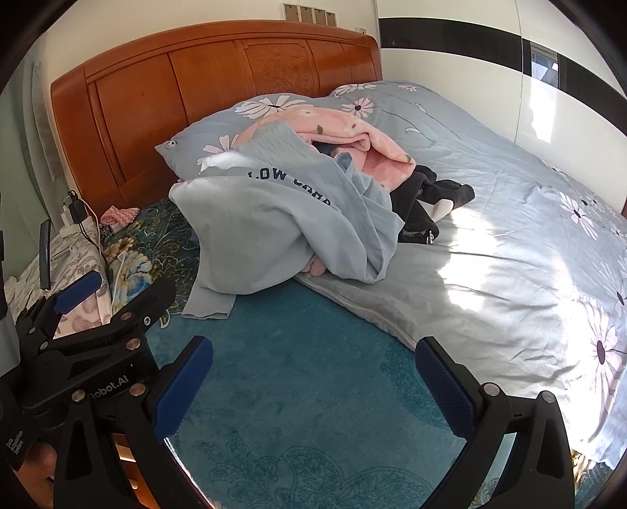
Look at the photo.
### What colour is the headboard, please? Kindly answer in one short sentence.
The headboard is reddish-brown.

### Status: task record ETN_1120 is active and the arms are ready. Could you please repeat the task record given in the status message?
Task record ETN_1120

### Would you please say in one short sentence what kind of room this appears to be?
It appears to be a bedroom.

### What's the difference between how far the black garment @ (427,200) is and how far the teal blanket @ (298,392) is from the camera? Tell me briefly.
0.202 meters behind.

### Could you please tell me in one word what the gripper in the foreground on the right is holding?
Nothing

